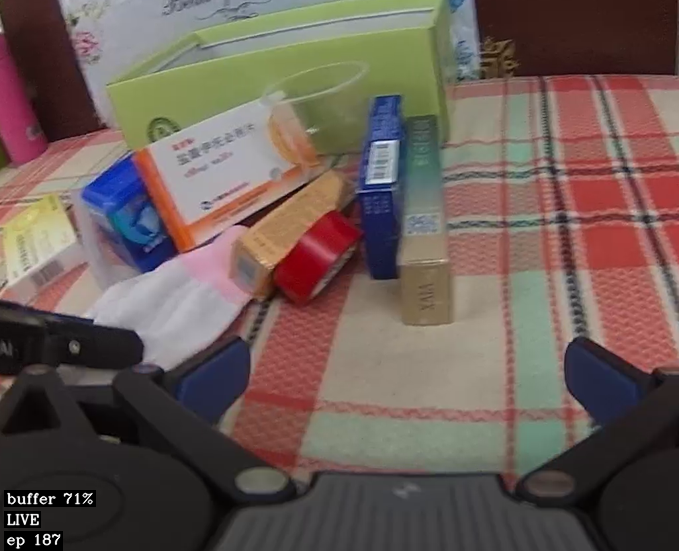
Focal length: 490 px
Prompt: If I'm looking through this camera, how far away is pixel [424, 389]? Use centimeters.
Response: 19.7 cm.

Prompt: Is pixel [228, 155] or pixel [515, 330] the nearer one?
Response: Pixel [515, 330].

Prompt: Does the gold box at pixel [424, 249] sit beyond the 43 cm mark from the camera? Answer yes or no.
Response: No.

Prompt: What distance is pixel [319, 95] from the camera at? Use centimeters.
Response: 29.9 cm.

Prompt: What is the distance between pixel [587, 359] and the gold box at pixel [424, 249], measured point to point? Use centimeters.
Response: 10.5 cm.

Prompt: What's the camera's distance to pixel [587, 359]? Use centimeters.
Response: 11.2 cm.

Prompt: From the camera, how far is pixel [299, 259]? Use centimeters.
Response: 22.5 cm.

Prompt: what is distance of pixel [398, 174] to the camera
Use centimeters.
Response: 23.1 cm.

